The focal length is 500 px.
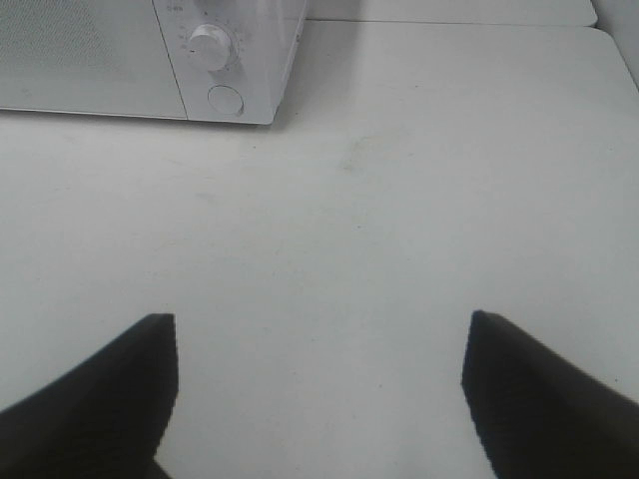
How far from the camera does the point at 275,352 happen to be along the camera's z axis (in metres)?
0.38

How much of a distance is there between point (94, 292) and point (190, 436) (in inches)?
5.99

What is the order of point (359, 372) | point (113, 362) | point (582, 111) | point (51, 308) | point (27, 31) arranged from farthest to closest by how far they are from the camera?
point (582, 111) > point (27, 31) > point (51, 308) > point (359, 372) > point (113, 362)

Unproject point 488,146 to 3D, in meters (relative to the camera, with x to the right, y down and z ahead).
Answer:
(0.175, -0.077, 0.519)

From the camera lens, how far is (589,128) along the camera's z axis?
53.5 cm

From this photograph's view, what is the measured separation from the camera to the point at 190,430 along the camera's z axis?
0.35 m

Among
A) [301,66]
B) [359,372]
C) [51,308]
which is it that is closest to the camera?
[359,372]

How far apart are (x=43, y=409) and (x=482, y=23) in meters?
0.71

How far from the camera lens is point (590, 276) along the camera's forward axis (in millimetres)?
416

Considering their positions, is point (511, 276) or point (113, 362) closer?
point (113, 362)

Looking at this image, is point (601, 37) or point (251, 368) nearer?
point (251, 368)

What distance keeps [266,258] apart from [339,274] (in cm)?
6.7

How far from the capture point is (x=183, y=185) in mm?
496

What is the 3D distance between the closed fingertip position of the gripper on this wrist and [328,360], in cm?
26.7

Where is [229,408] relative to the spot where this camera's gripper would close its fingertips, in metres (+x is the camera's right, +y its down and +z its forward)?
(-0.065, 0.103, 0.236)

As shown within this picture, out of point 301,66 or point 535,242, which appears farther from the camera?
point 301,66

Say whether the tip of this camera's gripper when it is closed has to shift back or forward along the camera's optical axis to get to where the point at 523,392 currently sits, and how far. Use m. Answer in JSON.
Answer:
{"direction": "back", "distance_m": 0.028}

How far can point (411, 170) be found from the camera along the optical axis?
0.50 meters

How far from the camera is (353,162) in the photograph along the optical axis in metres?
0.51

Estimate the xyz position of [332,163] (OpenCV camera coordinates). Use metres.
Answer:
(0.013, -0.058, 0.508)

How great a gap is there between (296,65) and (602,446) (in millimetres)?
603

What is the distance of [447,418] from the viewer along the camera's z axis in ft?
1.14

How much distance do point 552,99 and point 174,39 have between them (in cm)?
41.1

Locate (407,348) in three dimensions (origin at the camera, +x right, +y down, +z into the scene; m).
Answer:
(0.067, 0.098, 0.379)

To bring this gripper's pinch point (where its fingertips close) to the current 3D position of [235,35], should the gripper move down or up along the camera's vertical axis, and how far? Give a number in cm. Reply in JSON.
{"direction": "up", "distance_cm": 19.5}

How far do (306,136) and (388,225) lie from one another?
0.15 meters

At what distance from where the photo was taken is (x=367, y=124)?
547mm
